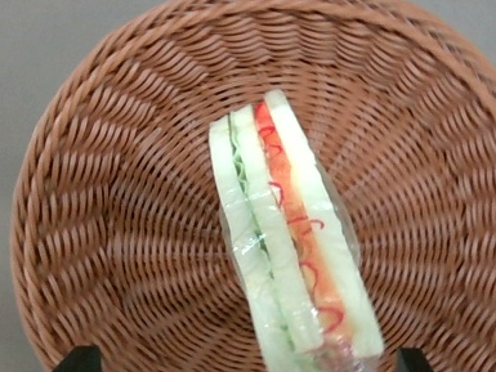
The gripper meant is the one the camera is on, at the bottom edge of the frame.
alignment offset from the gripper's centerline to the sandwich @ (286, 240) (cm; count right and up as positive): (1.1, 2.5)
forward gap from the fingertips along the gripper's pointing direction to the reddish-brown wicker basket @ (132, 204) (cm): 14.4
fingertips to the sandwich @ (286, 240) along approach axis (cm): 5.6
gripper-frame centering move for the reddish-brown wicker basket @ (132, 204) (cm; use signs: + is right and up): (-8.2, 2.4)
